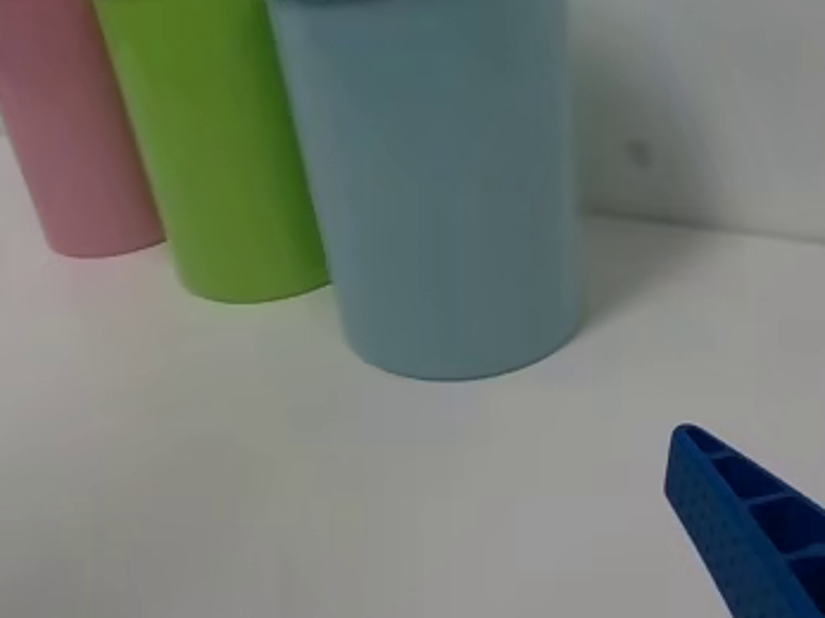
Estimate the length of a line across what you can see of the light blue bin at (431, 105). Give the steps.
True size ≈ 14.0 cm
Edge pixels: (303, 153), (572, 144)
Apparent size = sqrt((572 - 303)^2 + (153 - 144)^2) = 269 px
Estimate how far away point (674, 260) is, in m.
0.58
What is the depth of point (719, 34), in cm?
55.7
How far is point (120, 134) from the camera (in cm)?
68.9
